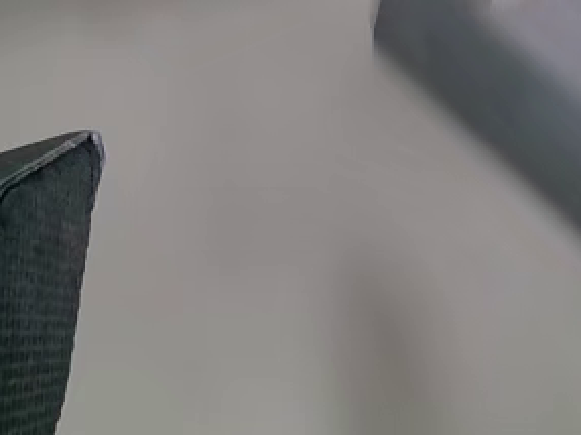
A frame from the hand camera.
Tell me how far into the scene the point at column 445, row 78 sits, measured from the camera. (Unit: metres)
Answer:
approximately 0.253m
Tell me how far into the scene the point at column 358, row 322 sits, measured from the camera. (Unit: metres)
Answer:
approximately 0.202m
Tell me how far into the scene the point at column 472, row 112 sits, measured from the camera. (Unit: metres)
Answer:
approximately 0.250m
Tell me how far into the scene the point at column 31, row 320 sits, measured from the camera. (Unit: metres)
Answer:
approximately 0.078m
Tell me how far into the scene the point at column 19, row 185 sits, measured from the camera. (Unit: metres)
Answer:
approximately 0.076m
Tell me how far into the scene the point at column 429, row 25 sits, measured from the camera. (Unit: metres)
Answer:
approximately 0.250m
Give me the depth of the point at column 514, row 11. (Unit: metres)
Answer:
approximately 0.286m
